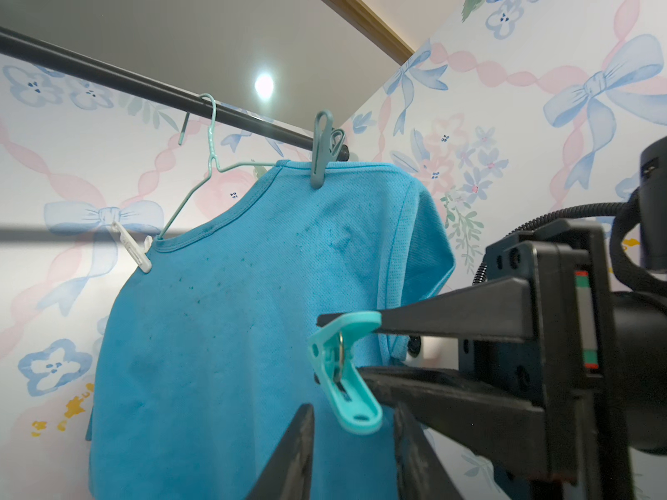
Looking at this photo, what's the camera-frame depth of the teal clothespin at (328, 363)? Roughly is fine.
Depth: 10 centimetres.
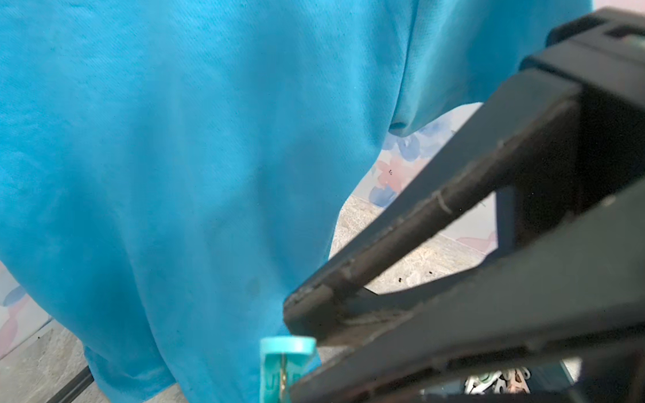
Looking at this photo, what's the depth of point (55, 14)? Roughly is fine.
Depth: 23 centimetres.
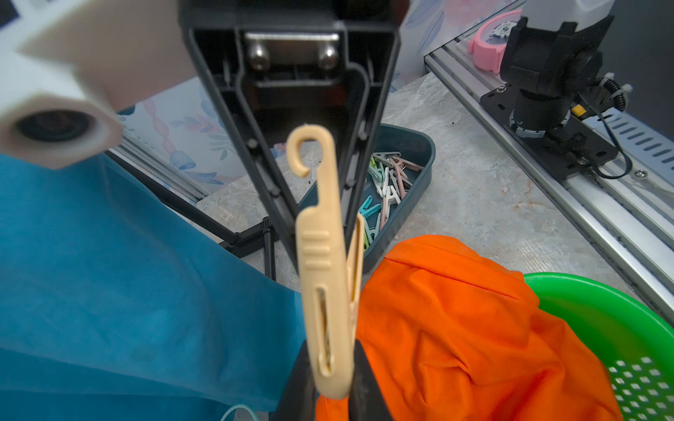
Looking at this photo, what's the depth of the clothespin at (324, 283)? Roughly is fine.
Depth: 7 centimetres.
